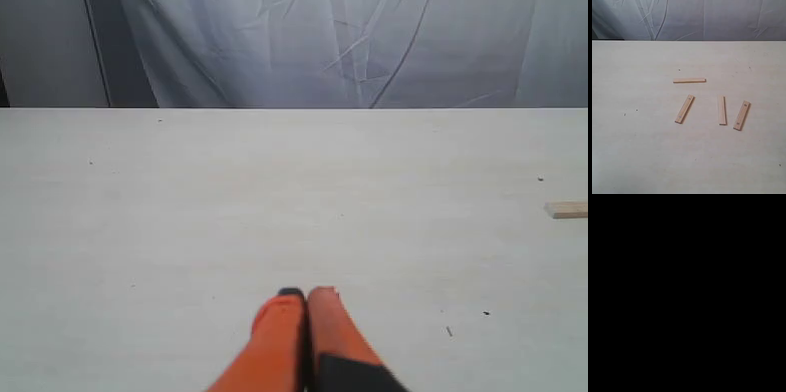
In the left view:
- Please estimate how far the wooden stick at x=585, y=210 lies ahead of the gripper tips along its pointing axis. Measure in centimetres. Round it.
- 33 centimetres
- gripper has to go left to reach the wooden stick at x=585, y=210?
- no
